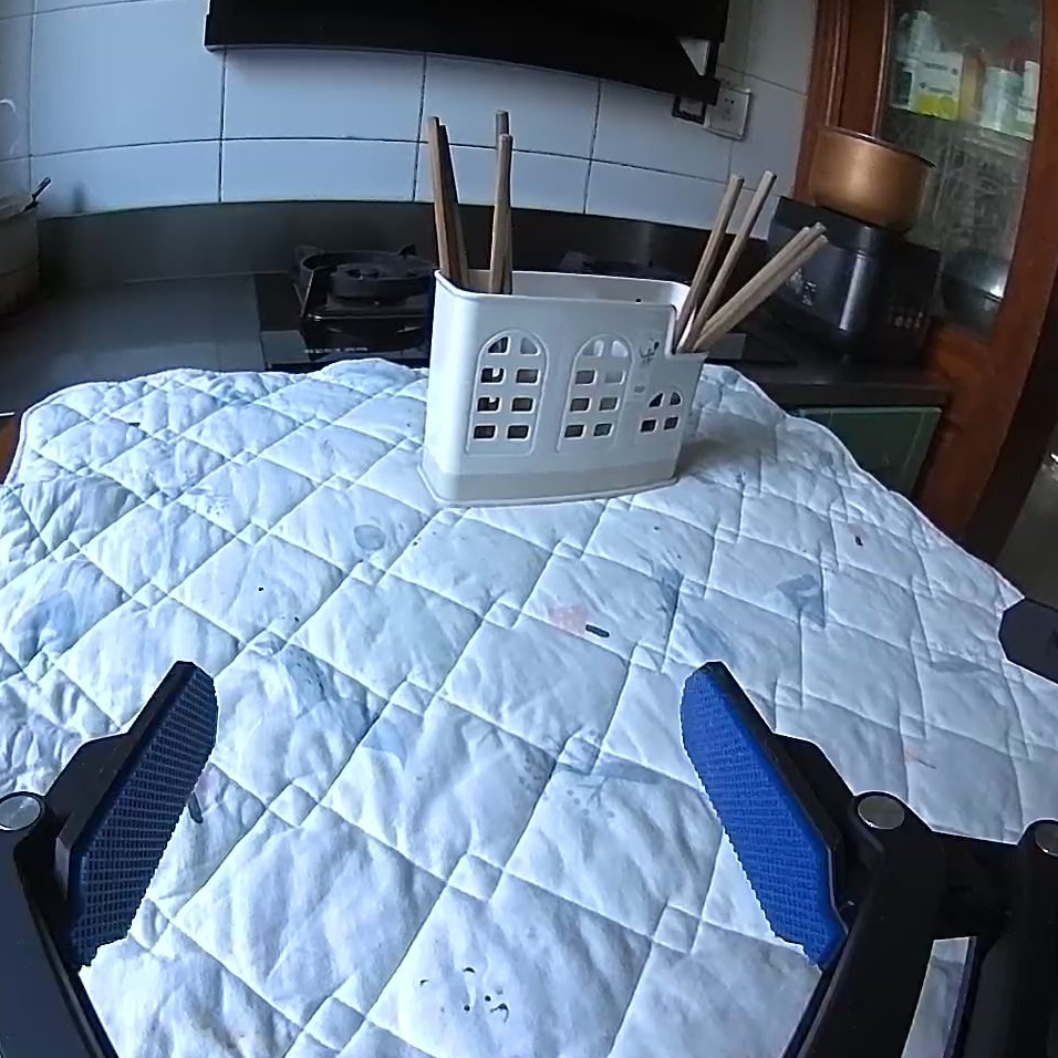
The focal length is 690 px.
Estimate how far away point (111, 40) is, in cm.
80.8
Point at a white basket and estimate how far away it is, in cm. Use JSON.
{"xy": [560, 393], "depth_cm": 42.7}
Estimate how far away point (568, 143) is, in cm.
111.9
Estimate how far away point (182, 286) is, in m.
0.965
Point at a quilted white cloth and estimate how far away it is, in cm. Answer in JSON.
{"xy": [455, 943], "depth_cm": 19.9}
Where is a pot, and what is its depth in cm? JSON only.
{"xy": [868, 178], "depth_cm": 87.5}
